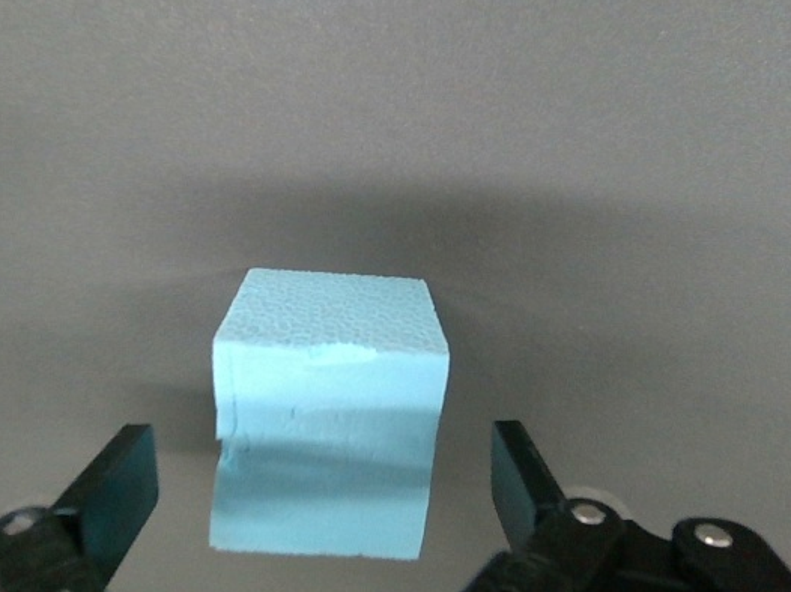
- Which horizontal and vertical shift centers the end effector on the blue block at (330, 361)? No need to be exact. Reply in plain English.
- The sideways and vertical offset from the gripper's axis to the blue block is 0 cm right and 4 cm up.
